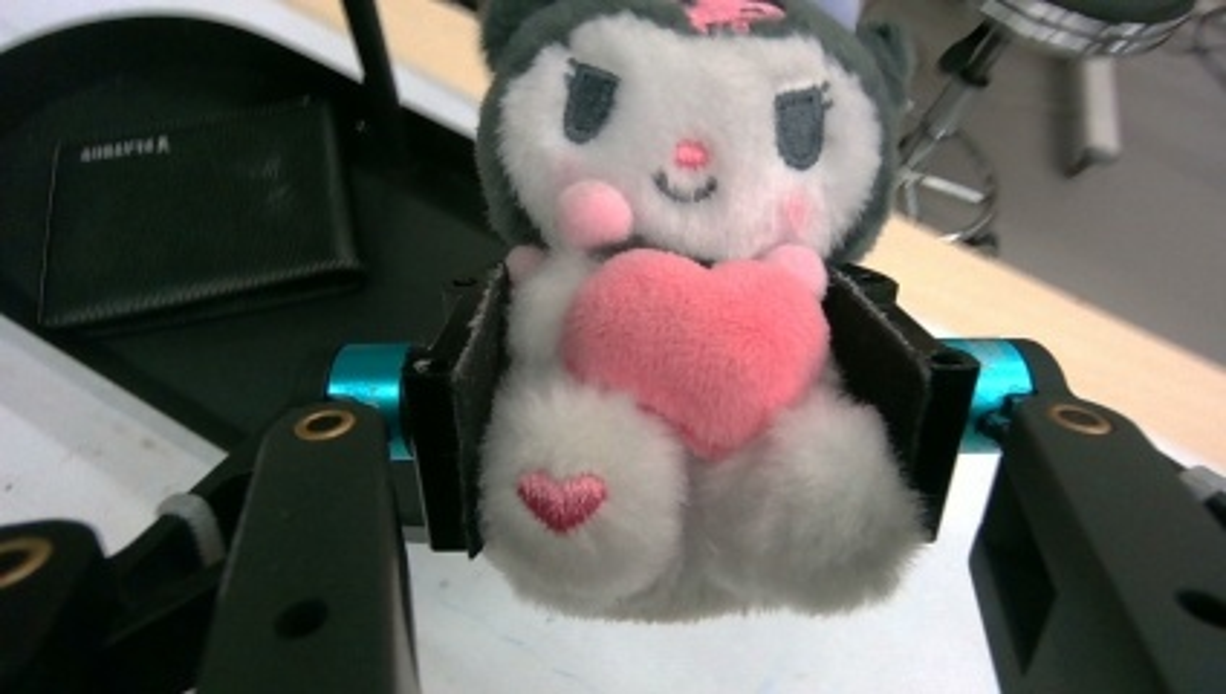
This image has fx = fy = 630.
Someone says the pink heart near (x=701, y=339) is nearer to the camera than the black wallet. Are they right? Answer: Yes
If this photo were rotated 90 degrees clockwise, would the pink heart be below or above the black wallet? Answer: Below
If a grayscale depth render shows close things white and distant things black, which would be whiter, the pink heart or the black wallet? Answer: The pink heart
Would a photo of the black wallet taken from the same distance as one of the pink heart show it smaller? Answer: No
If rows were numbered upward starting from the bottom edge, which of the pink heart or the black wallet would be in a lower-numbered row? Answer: The pink heart
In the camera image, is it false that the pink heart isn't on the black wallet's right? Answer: Yes
